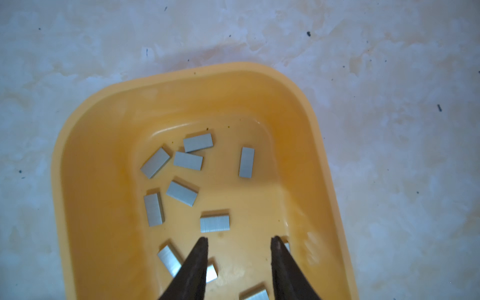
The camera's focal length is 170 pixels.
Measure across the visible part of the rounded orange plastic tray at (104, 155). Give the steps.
Actual size ≈ 16.6 cm
Opposite edges: (54, 207), (330, 177)
Size in the image = sqrt((330 - 54)^2 + (207 - 177)^2) = 278 px
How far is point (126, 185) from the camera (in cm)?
14.5
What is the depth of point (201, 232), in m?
0.159
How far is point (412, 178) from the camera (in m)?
0.182
